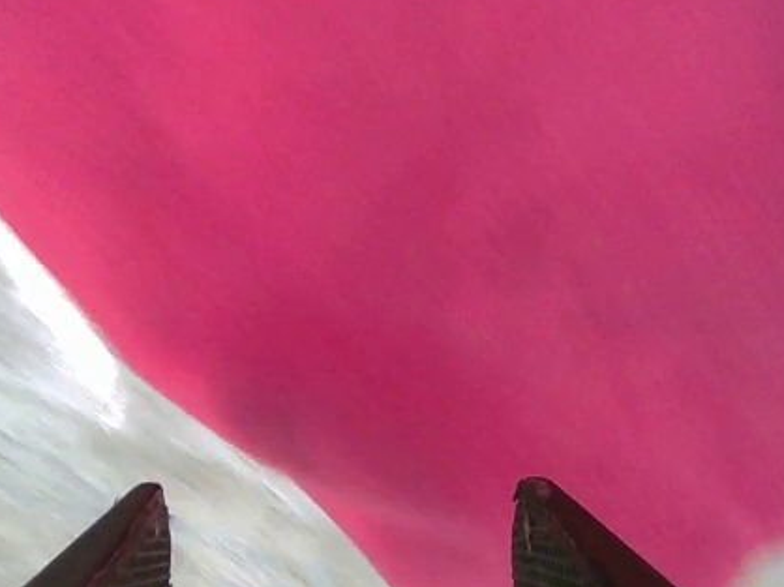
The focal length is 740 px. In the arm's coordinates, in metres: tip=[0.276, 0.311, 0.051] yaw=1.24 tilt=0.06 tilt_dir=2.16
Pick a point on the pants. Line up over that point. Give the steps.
Pants: pixel (471, 81)
Where the gripper would land: (330, 344)
Error right in the image ~ 0.024 m
Error up in the image ~ 0.048 m
Image right, in the arm's axes = (cos(yaw), sin(yaw)) = (cos(1.24), sin(1.24)) = (0.325, 0.946)
Image up, in the arm's axes = (-sin(yaw), cos(yaw)) = (-0.946, 0.325)
Move = error right * image right + error up * image up = 0.024 * (0.325, 0.946) + 0.048 * (-0.946, 0.325) = (-0.038, 0.038) m
Target = tip + move = (0.276, 0.311) + (-0.038, 0.038) = (0.238, 0.349) m
Distance to move = sqrt((-0.038)**2 + 0.038**2) = 0.054 m
Lined up before the move (within 0.02 m)? 0.054 >= 0.02, so no
